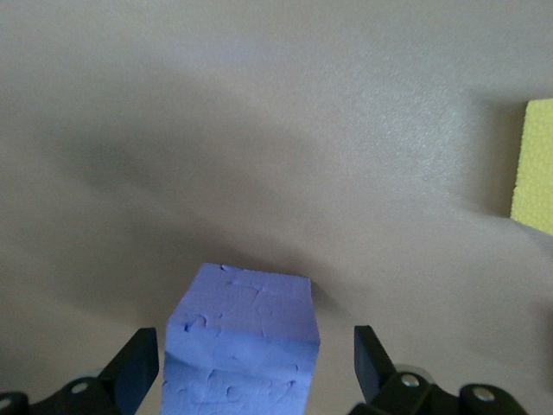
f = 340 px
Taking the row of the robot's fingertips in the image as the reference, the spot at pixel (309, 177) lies above it.
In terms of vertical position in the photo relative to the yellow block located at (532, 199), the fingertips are further down.
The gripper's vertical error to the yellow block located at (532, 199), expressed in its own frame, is 6.4 centimeters up.
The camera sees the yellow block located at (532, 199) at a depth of 16.0 centimeters.
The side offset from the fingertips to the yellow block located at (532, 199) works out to 13.3 centimeters right.
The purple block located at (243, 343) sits 3.3 centimeters from the gripper's fingertips.
